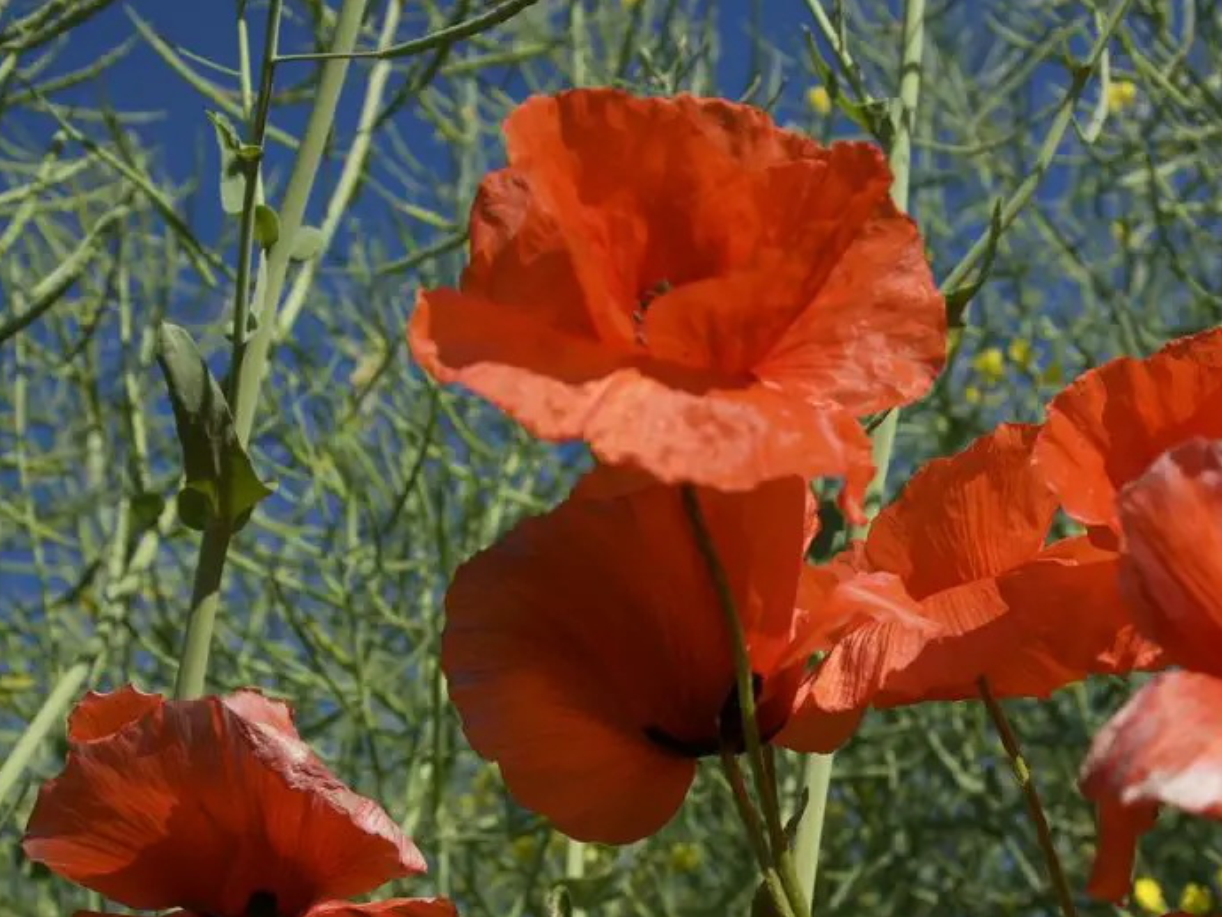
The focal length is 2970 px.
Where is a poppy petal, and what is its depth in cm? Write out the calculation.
Pixel: (213, 815)
Endpoints: (41, 797), (415, 848)
Span in the image = √((415 − 41)² + (848 − 797)²) = 377 px
True span ≈ 6.3 cm
Depth = focal length × true span ÷ span in the image = 2970 × 6.3 ÷ 377 = 49.6 cm
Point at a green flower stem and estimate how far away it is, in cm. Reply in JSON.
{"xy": [786, 868], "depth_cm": 40.8}
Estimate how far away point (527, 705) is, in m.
0.444
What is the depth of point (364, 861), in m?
0.510
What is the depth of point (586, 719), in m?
0.451
